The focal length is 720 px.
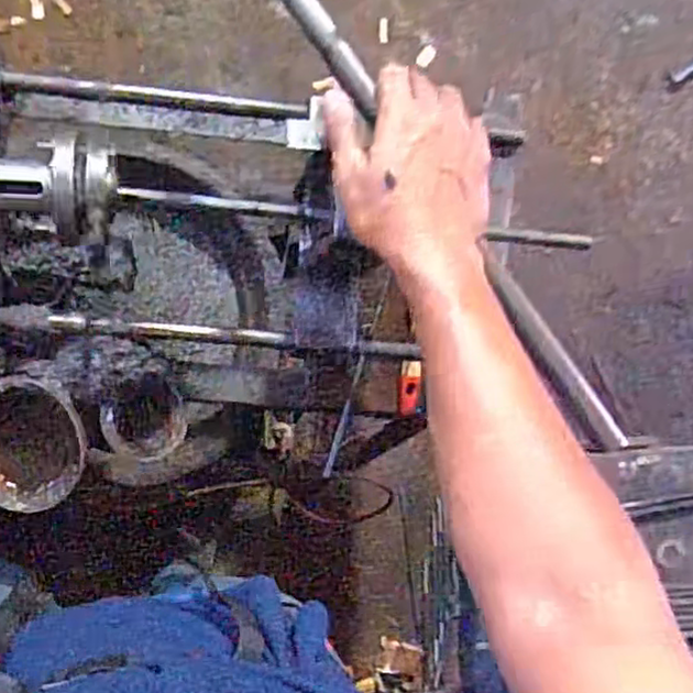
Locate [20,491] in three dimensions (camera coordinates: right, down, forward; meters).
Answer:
(-0.315, 0.137, 0.640)

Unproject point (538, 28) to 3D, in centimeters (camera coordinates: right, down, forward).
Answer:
(31.8, -55.6, 161.3)

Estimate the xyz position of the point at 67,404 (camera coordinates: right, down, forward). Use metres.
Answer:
(-0.259, 0.052, 0.637)

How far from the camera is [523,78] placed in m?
1.604

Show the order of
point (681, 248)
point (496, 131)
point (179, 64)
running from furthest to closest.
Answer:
point (681, 248)
point (179, 64)
point (496, 131)

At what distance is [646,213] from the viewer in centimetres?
160.8

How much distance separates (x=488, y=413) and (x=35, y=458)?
1.406ft

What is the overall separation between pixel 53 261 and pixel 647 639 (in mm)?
505

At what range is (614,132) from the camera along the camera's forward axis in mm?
1668

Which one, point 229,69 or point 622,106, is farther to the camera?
point 622,106

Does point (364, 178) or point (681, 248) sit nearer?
point (364, 178)

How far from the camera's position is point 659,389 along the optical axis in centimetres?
156.5

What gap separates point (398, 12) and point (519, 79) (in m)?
0.259

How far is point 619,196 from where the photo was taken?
162.3cm

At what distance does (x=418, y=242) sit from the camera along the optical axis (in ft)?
1.558

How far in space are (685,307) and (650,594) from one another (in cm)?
128.9

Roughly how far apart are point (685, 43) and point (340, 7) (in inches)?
25.51

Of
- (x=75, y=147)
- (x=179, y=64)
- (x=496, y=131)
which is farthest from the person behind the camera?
(x=179, y=64)

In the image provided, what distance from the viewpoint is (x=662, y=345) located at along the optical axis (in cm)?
155.1

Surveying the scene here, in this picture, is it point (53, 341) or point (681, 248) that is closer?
point (53, 341)

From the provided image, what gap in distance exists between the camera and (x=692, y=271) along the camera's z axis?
5.098ft

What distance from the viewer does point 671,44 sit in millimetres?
1672

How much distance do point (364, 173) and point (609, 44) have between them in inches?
52.09
